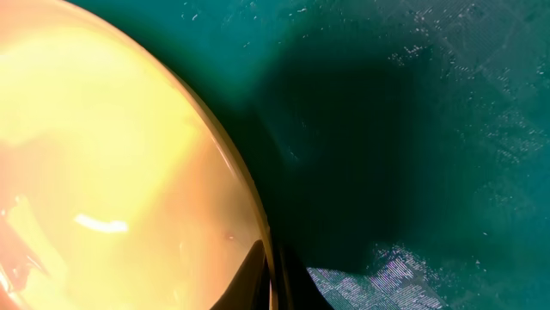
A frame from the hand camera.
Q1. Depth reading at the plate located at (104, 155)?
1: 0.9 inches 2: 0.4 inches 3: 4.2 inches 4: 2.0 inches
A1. 3

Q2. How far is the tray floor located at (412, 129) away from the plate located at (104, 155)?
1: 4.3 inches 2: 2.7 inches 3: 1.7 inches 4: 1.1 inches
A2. 1

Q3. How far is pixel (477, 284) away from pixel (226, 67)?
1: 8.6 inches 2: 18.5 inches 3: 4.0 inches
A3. 3

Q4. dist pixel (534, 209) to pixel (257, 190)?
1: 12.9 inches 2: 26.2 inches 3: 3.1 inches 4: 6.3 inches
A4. 3

